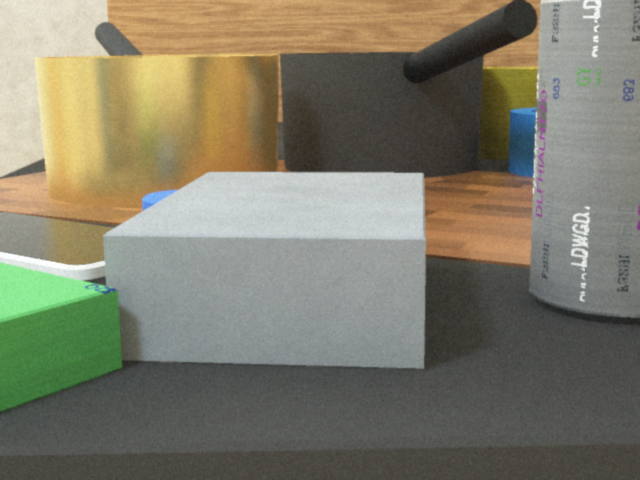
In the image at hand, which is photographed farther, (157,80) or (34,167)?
(34,167)

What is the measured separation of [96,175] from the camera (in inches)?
23.16

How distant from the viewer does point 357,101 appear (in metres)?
0.691

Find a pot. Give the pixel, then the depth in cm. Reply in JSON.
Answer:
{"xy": [394, 102], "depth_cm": 68.8}

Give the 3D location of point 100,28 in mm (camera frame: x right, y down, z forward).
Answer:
(-205, -198, 852)

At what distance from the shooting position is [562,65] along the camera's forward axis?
33.1 cm

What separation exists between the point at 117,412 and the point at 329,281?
0.076 meters

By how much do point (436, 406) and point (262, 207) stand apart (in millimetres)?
111

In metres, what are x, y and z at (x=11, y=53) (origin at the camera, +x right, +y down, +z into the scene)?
(-1.114, -0.673, 3.289)

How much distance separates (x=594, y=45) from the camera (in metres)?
0.320

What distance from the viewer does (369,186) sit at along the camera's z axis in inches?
15.21

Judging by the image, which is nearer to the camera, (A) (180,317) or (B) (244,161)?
(A) (180,317)

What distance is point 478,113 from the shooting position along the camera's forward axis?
0.742 meters

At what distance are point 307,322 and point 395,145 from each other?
42.0 centimetres

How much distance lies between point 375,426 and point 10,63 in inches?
130.70

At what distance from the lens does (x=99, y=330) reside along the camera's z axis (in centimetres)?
28.6

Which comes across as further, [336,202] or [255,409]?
[336,202]

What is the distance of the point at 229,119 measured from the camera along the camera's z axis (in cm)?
59.4
